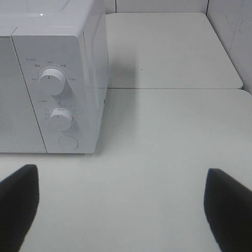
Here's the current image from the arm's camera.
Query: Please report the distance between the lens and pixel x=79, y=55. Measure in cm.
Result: 36.8 cm or so.
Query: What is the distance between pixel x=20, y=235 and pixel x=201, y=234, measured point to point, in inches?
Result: roughly 14.0 in
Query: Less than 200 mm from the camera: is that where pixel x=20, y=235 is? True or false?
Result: true
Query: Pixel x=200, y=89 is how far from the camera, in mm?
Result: 650 mm or so.
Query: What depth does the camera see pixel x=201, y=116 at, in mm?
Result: Its depth is about 580 mm.
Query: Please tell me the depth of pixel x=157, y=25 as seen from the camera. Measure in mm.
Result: Its depth is about 955 mm.
